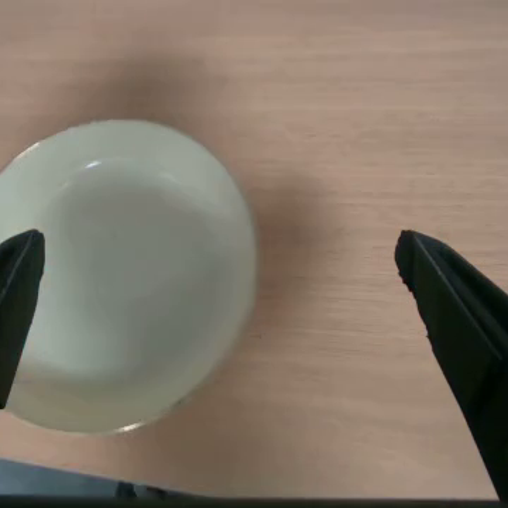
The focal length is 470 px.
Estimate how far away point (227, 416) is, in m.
0.21
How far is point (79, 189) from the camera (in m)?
0.26
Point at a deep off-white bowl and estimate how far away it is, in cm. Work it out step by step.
Pixel: (127, 195)
Edges: (46, 139), (174, 404)
Size in the image = √((174 − 46)² + (404 − 139)²) = 294 px
Physical size ≈ 14.9 cm
Depth = focal length × physical size / size in the image = 470 × 14.9 / 294 = 23.8 cm
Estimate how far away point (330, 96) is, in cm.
26.0
